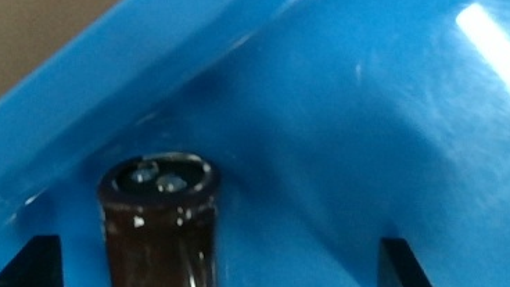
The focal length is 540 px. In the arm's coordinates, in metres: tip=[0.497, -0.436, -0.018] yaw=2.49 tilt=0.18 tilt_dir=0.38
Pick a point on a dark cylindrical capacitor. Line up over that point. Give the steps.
Dark cylindrical capacitor: pixel (158, 197)
Spot straight below the gripper: (220, 267)
Error right in the image: about -0.007 m
Error up in the image: about 0.041 m
Image right, in the arm's axes = (cos(yaw), sin(yaw)) = (cos(2.49), sin(2.49)) = (-0.795, 0.606)
Image up, in the arm's axes = (-sin(yaw), cos(yaw)) = (-0.606, -0.795)
Move = error right * image right + error up * image up = -0.007 * (-0.795, 0.606) + 0.041 * (-0.606, -0.795) = (-0.019, -0.037) m
Goal = tip + move = (0.497, -0.436) + (-0.019, -0.037) = (0.478, -0.473) m
Distance to move = sqrt((-0.019)^2 + (-0.037)^2) = 0.042 m
Already lined up (within 0.02 m)? 0.042 >= 0.02, so no
